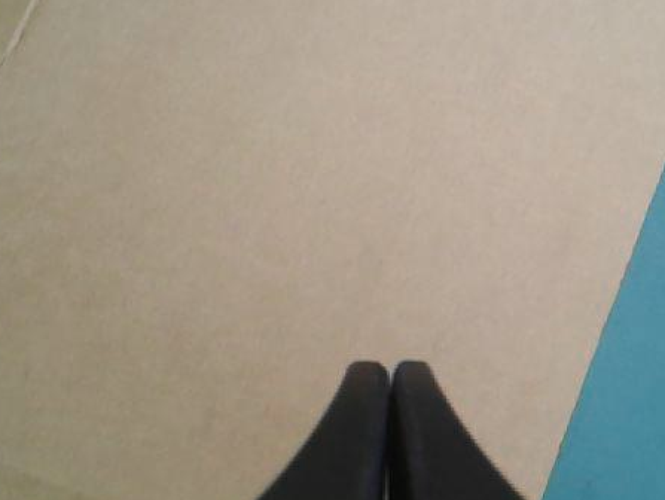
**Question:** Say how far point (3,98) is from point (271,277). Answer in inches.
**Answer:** My estimate is 5.4 in.

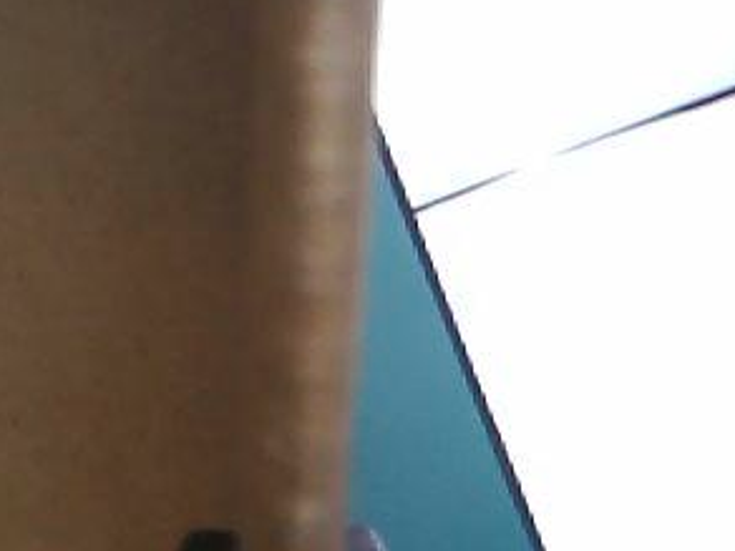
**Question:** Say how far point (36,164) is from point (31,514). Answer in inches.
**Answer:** My estimate is 2.1 in.

